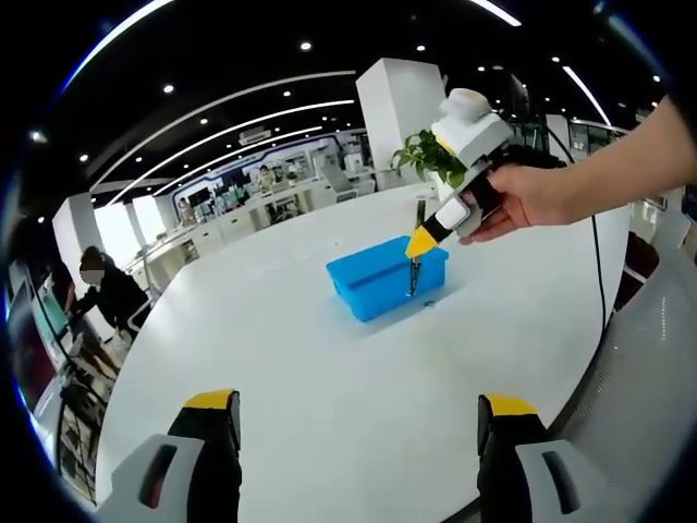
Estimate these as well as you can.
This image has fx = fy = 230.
Q: Is it more than 40 feet from the camera to pixel 345,133?
A: no
Q: Is the camera closer to pixel 386,96 than to pixel 351,101?
A: yes
Q: Is distance camera to pixel 370,110 smaller than 6 feet?
A: no
Q: Tell me whether pixel 227,178 is closer to the camera than pixel 305,437.
A: no
